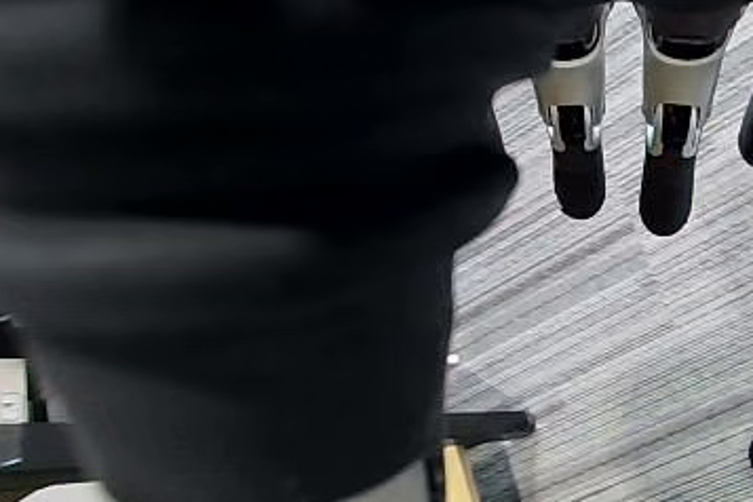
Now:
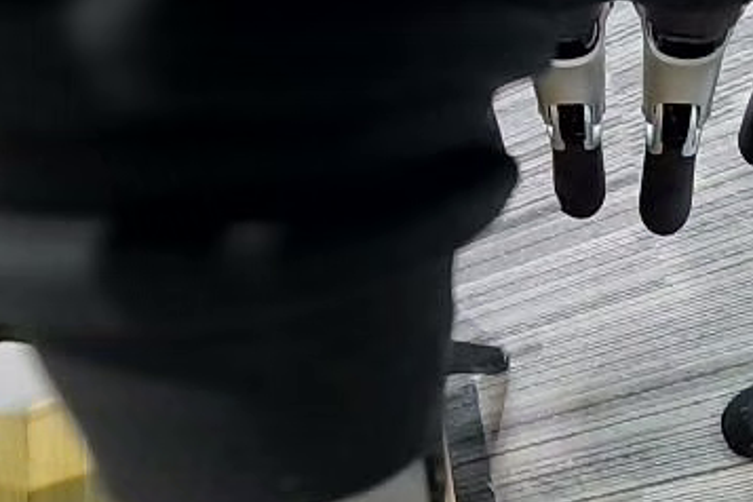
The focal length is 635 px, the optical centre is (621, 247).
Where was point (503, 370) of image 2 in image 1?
[530, 432]
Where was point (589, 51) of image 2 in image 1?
on the gripper
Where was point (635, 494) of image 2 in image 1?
out of view
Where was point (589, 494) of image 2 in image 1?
out of view
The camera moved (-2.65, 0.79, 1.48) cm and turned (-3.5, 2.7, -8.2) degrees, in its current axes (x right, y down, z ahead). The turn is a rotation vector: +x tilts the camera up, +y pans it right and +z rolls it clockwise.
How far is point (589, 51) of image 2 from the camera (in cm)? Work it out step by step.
In image 1: it moves with the camera, so can't triangulate
Depth by eye ≈ 12.8 cm
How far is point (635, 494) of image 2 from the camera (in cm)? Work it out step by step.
In image 1: out of view, so can't triangulate
Depth by eye ≈ 56.8 cm
